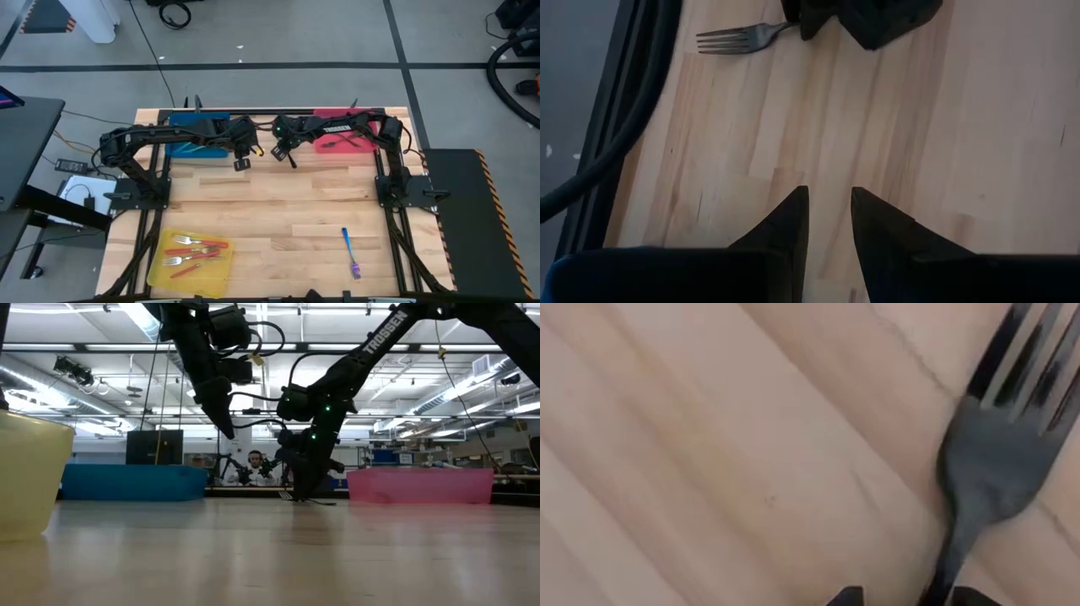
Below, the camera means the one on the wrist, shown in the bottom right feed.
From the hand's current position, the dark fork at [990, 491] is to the right.
